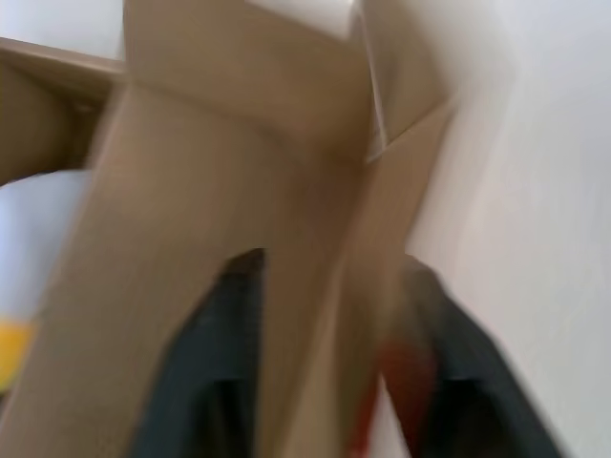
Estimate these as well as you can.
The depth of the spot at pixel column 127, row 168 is 0.124 m.
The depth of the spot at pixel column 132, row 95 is 0.129 m.
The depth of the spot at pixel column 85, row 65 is 0.133 m.
